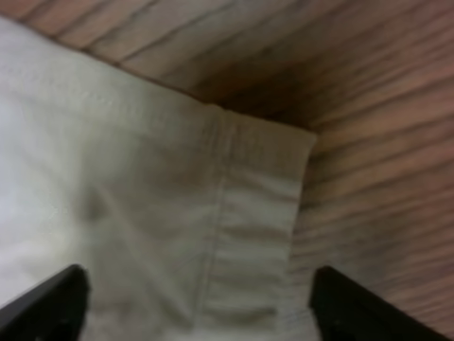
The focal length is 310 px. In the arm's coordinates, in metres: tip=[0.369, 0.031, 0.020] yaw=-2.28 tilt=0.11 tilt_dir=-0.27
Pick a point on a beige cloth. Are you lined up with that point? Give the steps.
Beige cloth: pixel (71, 166)
Spot straight below the gripper: (202, 234)
Error right in the image ≈ -0.050 m
Error up in the image ≈ 0.027 m
Image right, in the arm's axes = (cos(yaw), sin(yaw)) = (cos(-2.28), sin(-2.28)) = (-0.651, -0.759)
Image up, in the arm's axes = (-sin(yaw), cos(yaw)) = (0.759, -0.651)
Move = error right × image right + error up × image up = -0.050 × (-0.651, -0.759) + 0.027 × (0.759, -0.651) = (0.053, 0.020) m
New position = tip + move = (0.369, 0.031) + (0.053, 0.020) = (0.422, 0.051) m
Length of the move = √(0.053² + 0.020²) = 0.057 m
Lined up (within 0.02 m)? 0.057 ≥ 0.02, so no
